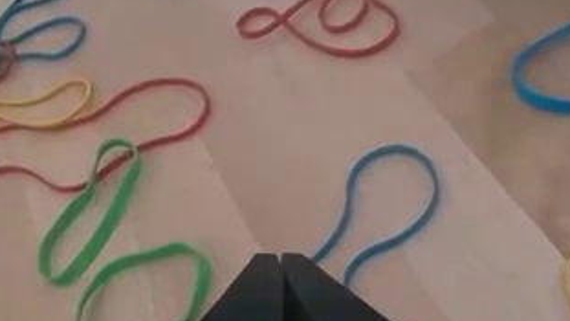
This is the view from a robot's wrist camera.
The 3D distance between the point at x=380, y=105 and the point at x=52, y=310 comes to 169 millimeters.
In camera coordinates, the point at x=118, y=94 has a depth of 305 millimeters.
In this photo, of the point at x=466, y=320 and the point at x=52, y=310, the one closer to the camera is the point at x=466, y=320.
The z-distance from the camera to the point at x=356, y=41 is 282 millimeters.
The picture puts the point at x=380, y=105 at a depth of 261 millimeters.
